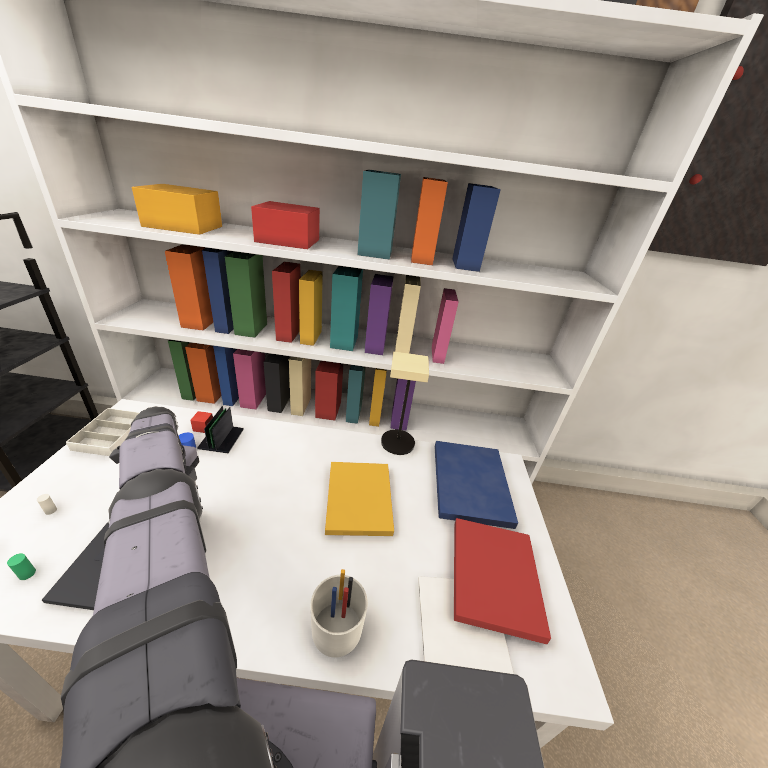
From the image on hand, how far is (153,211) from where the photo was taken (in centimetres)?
127.6

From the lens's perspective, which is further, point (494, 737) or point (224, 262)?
point (224, 262)

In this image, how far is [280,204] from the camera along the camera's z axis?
1346 millimetres

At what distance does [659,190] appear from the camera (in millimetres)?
1078

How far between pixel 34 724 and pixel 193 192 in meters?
1.776

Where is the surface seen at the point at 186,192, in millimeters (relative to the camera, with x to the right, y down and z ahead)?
(-703, -681, 1269)

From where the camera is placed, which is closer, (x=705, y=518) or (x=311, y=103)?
(x=311, y=103)

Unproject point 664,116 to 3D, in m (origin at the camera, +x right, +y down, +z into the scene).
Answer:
(0.897, -0.856, 1.141)

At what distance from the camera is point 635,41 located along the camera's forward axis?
1.018m

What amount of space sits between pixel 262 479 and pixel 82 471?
49.5 centimetres

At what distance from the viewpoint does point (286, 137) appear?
3.551 feet

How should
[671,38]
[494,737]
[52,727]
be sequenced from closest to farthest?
[494,737] < [671,38] < [52,727]

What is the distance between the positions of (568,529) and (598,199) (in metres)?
1.585

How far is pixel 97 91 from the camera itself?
131.0 cm

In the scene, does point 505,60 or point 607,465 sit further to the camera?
point 607,465

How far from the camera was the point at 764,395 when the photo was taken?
1.833 metres

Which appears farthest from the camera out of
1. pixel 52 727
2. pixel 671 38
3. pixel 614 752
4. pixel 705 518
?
pixel 705 518

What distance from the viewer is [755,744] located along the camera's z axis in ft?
4.055

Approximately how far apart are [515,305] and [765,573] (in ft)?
6.212

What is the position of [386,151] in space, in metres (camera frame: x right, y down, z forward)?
(0.008, -0.705, 1.081)

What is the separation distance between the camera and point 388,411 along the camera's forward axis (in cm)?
185.1

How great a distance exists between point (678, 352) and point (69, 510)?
2439 mm

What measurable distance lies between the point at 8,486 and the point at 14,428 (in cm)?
29.5
